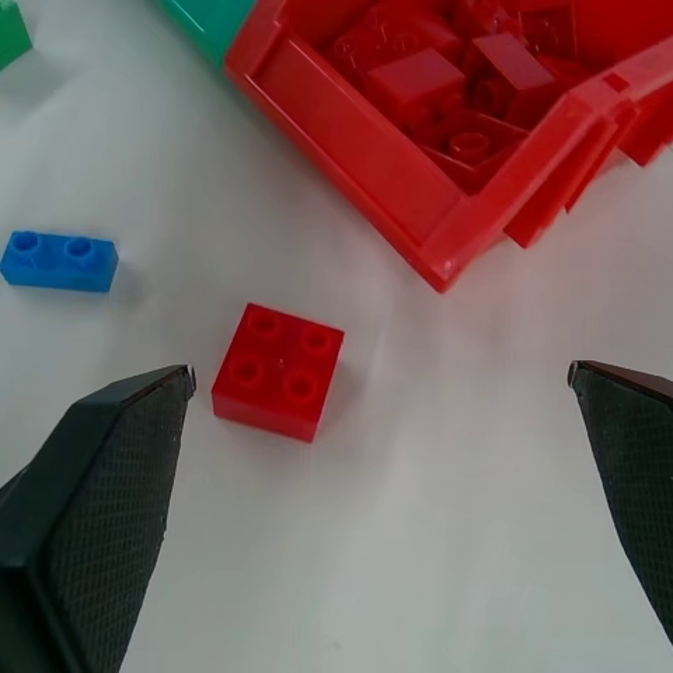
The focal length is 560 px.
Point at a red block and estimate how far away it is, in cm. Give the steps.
Location: (278, 372)
Edge pixels: (258, 427), (292, 316)
Span in pixels = sqrt((292 - 258)^2 + (427 - 316)^2) = 116 px
True span ≈ 3.7 cm
Depth = focal length * true span / span in pixels = 560 * 3.7 / 116 = 17.9 cm
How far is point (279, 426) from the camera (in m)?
0.173
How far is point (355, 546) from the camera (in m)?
0.166
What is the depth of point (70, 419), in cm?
7.1
